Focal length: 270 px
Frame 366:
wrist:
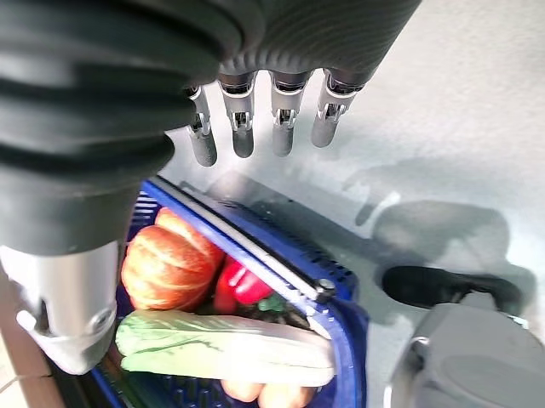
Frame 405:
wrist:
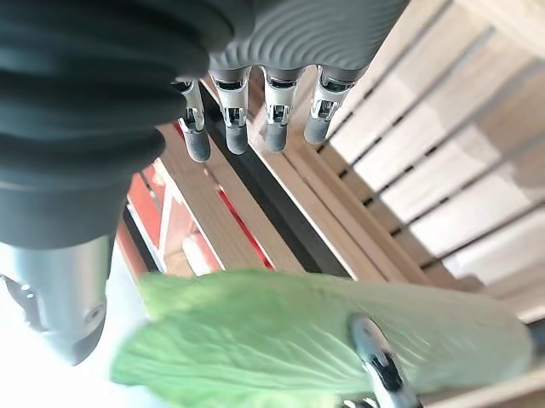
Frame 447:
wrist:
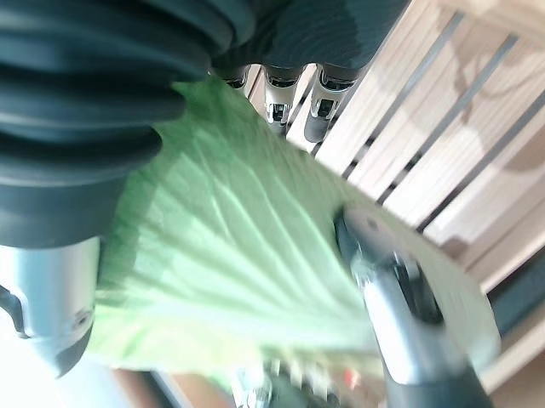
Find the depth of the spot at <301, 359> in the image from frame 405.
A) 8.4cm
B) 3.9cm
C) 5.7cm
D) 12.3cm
D)
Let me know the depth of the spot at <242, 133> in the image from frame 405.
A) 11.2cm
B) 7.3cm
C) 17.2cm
C)
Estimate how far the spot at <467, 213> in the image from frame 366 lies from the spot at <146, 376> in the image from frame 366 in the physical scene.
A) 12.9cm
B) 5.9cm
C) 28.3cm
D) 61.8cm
D)
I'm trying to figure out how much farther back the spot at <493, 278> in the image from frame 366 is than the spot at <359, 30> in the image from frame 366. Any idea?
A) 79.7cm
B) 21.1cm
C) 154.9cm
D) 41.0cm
D)
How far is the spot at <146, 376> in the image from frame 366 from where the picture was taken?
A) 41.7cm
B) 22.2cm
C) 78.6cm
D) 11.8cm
A)
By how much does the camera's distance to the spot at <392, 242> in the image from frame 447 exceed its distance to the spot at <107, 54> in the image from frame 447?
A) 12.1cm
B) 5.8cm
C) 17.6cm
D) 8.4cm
B)
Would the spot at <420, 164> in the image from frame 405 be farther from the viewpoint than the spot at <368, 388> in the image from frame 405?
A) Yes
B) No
A)
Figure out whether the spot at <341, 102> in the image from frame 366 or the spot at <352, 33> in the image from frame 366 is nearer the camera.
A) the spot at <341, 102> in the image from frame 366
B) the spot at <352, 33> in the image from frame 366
B)
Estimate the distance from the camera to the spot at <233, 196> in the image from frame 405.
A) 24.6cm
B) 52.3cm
B)
